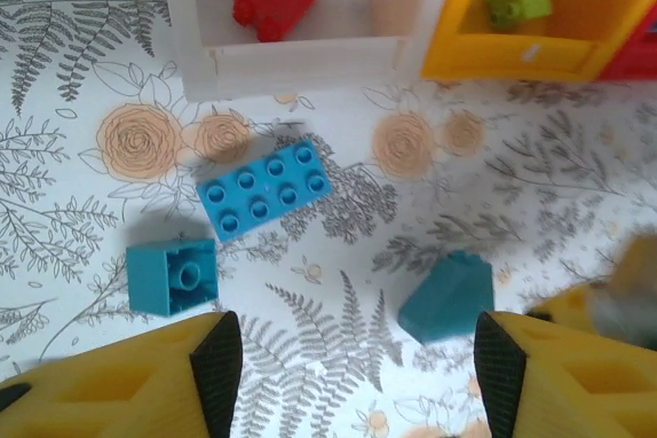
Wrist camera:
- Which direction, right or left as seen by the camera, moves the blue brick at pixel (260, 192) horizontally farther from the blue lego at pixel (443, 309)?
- Left
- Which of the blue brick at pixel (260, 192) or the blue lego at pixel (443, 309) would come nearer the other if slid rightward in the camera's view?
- The blue brick
